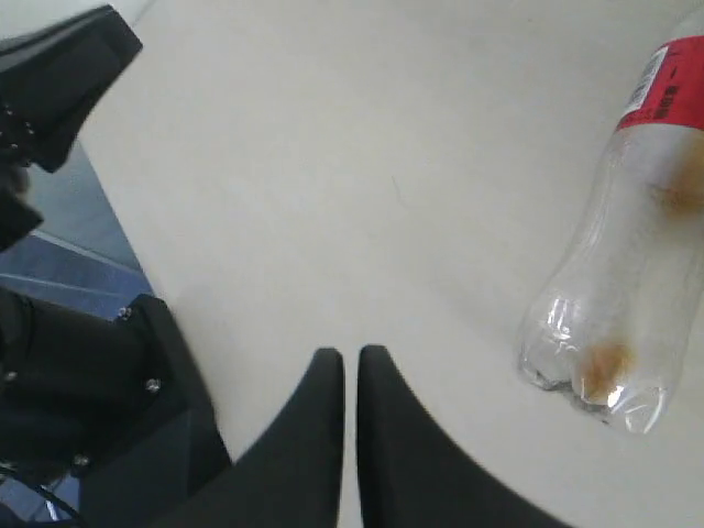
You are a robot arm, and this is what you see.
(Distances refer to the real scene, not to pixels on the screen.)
[request] Can you measure the point at <330, 411> to the point at <395, 437>?
[reply] Just about 0.5 inches.
[request] Let me know the depth of the point at <615, 354>.
[reply] 8.9 inches, roughly.
[request] Is the separation between the point at <299, 351> and the camera under 10 inches? Answer yes or no.
[reply] no
[request] How far off is the point at <395, 437> from whoever took this picture?
[reply] It's 3.2 inches away.
[request] what is distance of the point at <585, 33> to the camera
[reply] Maybe 13.6 inches.
[request] Tell me which of the point at <58, 355> and the point at <330, 411> sits nearer to the lens.
[reply] The point at <330, 411> is in front.
